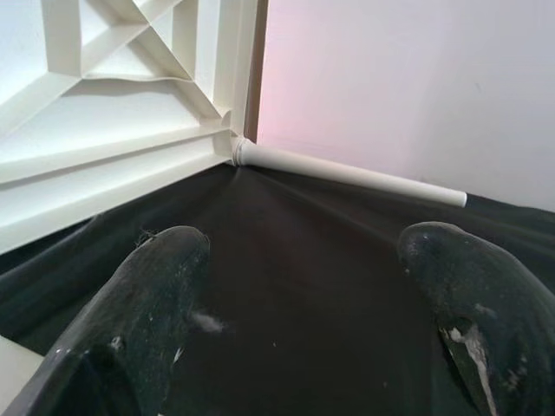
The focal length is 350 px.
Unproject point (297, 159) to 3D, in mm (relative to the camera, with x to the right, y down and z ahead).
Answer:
(34, -73, 602)

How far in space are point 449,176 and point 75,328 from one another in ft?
2.275

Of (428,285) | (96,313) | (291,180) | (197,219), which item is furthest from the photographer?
(291,180)

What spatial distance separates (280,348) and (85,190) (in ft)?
0.723

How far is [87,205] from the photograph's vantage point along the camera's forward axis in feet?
1.044

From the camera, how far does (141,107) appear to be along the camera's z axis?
360 millimetres

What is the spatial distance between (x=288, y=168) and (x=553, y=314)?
0.549 meters

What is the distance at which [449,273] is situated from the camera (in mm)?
79

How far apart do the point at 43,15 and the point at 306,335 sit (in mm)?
295

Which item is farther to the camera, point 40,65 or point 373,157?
point 373,157

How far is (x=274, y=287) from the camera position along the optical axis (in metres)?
0.293

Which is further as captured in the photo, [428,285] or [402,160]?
[402,160]

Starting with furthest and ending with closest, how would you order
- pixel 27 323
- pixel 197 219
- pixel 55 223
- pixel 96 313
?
pixel 197 219, pixel 55 223, pixel 27 323, pixel 96 313

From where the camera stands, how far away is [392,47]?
633 millimetres

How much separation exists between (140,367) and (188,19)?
0.403m

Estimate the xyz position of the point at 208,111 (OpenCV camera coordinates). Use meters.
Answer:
(-0.099, -0.130, 0.498)

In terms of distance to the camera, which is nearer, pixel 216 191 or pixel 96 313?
pixel 96 313

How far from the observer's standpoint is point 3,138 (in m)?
0.233

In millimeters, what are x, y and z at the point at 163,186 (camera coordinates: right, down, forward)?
(-145, -20, 444)

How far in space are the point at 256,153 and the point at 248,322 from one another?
0.406 metres

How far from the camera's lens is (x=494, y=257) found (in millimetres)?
71

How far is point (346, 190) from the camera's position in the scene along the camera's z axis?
559 millimetres

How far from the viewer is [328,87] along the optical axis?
2.231 ft
